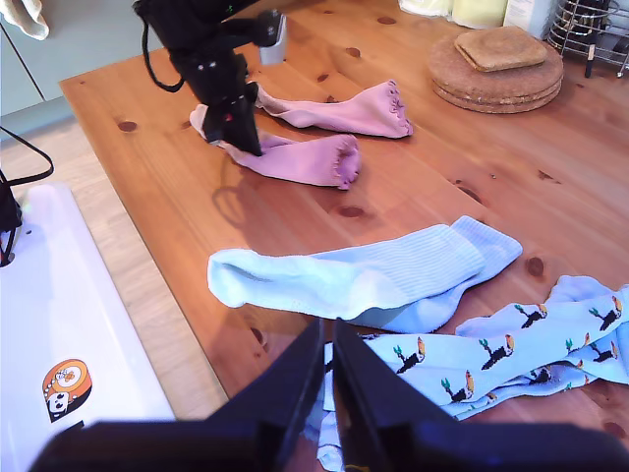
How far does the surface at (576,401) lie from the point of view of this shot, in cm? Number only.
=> 33.4
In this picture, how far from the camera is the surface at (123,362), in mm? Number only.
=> 359
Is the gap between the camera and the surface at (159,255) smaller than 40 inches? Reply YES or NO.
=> YES
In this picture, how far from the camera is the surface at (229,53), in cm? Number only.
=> 44.2
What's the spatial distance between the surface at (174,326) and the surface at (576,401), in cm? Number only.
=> 119.2
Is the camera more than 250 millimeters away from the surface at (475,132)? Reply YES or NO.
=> YES
